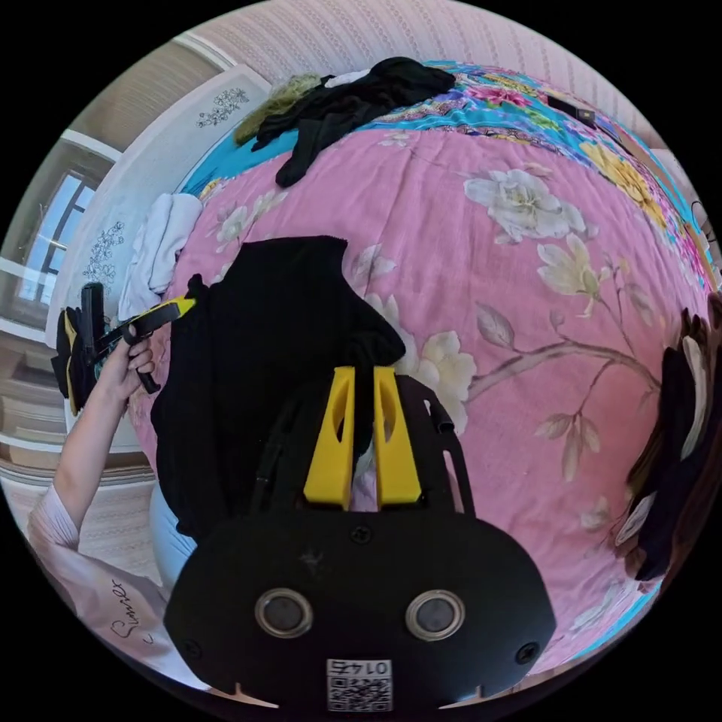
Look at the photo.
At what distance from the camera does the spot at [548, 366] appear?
Maybe 4.9 in.
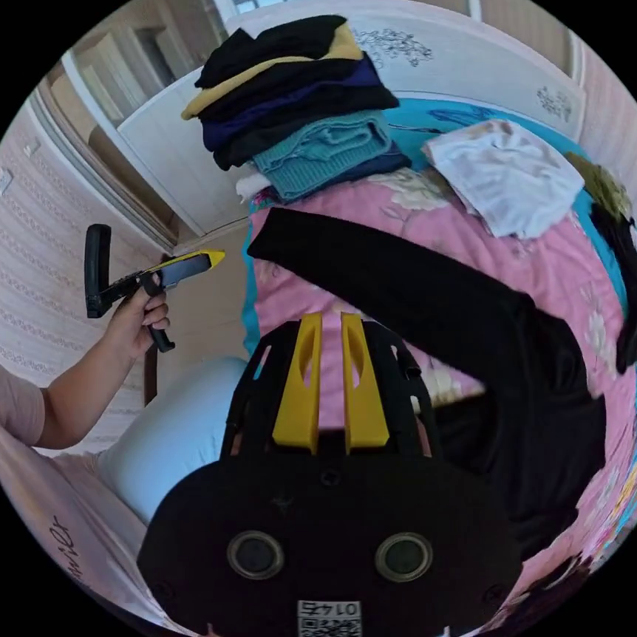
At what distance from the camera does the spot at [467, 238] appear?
Maybe 11.0 in.
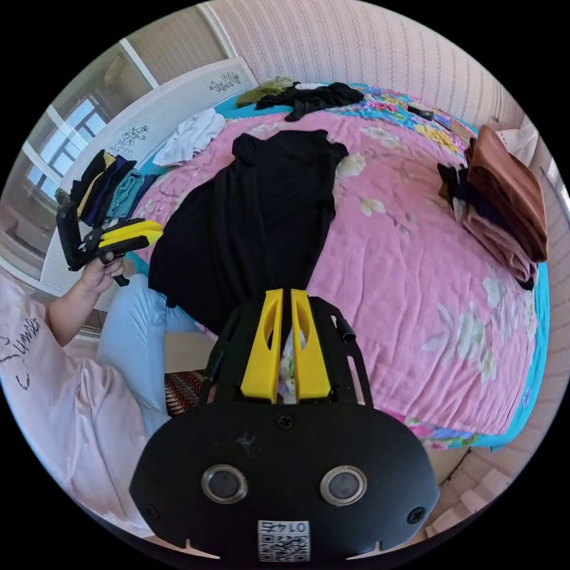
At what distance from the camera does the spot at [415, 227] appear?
Maybe 9.9 in.
